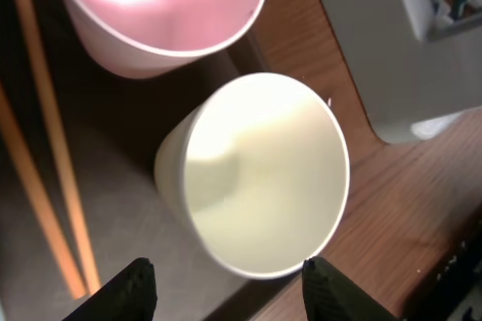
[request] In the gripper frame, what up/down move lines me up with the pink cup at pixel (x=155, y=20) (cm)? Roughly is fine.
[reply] Up by 6cm
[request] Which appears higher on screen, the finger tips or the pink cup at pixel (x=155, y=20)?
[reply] The pink cup at pixel (x=155, y=20)
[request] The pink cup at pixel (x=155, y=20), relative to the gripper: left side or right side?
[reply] Left
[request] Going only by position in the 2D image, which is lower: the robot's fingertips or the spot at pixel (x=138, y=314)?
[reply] The spot at pixel (x=138, y=314)
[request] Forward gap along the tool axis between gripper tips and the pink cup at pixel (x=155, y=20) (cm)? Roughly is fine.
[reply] 13cm
